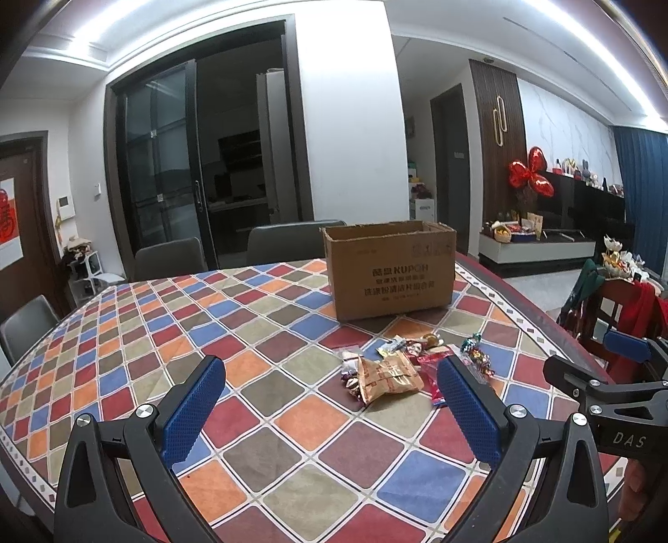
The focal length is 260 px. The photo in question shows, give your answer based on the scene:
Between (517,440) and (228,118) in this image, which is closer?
(517,440)

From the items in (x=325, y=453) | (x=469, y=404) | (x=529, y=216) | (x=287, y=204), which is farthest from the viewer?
(x=529, y=216)

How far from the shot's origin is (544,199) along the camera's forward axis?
2.00m

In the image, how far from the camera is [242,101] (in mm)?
2750

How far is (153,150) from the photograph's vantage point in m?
1.32

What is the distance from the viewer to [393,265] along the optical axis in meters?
0.42

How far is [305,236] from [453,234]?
0.56m

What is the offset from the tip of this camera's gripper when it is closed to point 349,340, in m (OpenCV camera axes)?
(0.030, 0.058, 0.284)

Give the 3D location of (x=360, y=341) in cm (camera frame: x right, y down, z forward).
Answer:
(4.9, 9.4, 41.0)

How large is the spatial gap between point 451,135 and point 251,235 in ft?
9.78

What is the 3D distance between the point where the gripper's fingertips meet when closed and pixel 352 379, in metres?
0.20

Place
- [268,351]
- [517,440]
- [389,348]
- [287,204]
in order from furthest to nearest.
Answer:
[287,204] → [268,351] → [389,348] → [517,440]

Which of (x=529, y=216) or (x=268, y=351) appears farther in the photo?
(x=529, y=216)

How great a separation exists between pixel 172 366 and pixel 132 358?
122 millimetres

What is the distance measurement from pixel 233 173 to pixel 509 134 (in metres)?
3.54

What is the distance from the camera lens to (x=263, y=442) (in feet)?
0.80

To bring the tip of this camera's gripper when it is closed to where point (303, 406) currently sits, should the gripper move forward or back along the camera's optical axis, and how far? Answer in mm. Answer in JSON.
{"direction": "forward", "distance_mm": 163}

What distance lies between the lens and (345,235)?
0.54 metres

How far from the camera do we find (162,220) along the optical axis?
154.2cm

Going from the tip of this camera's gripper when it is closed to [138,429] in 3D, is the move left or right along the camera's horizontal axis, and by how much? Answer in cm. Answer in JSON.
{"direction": "left", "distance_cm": 5.9}

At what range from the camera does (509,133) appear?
1815 millimetres

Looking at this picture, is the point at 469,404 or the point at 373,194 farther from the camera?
the point at 373,194

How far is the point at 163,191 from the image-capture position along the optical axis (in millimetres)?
1457

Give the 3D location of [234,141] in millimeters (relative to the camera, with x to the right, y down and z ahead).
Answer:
(-1366, -2008, 3039)

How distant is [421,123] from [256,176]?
8.493 feet

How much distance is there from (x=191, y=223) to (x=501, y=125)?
292.3 centimetres

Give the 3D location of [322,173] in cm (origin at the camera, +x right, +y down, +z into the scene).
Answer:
(-4.6, -63.9, 138.8)
